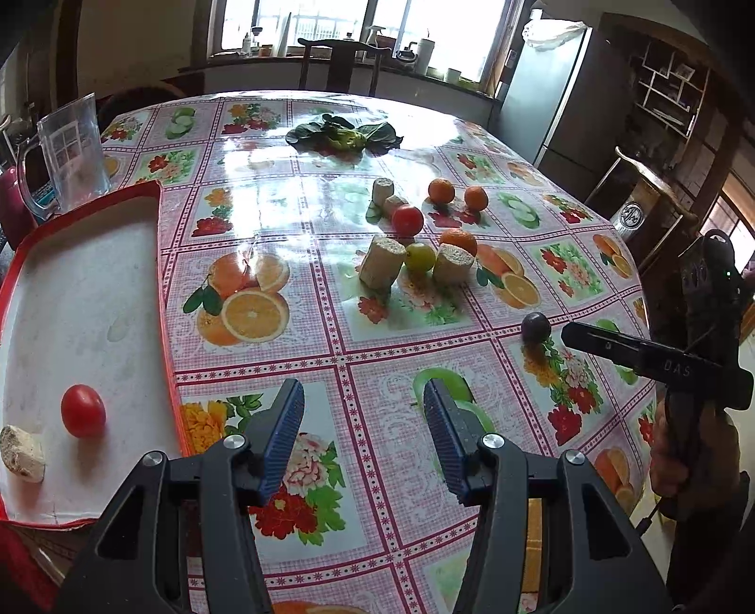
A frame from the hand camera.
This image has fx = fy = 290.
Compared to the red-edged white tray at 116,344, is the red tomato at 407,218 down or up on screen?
Up
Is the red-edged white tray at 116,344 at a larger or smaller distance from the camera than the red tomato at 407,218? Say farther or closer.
Closer
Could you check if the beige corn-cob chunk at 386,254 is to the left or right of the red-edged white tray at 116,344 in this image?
Right
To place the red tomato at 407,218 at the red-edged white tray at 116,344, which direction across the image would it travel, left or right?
Left
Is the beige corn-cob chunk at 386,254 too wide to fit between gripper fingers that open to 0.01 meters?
Yes
